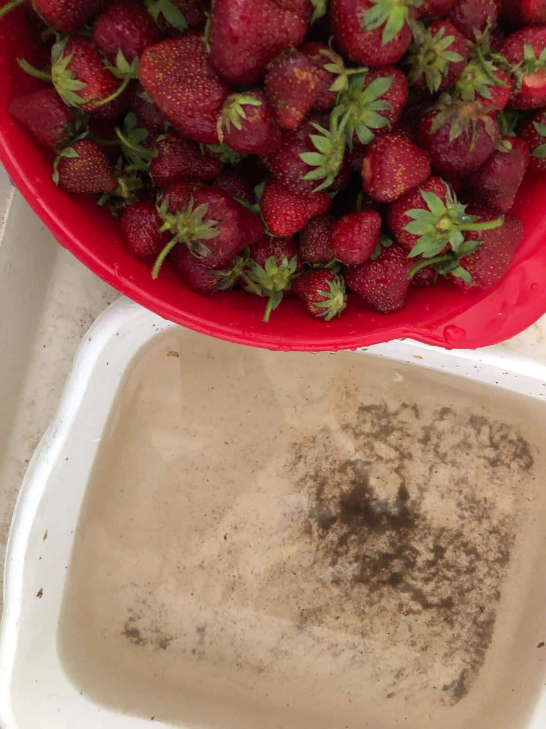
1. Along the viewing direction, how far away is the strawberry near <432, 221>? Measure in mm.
roughly 317 mm
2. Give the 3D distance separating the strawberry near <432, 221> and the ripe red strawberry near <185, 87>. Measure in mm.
roughly 100 mm
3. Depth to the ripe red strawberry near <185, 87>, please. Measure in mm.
roughly 297 mm
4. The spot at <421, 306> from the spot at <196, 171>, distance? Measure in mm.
roughly 105 mm
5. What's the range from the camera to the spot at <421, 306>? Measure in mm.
roughly 355 mm
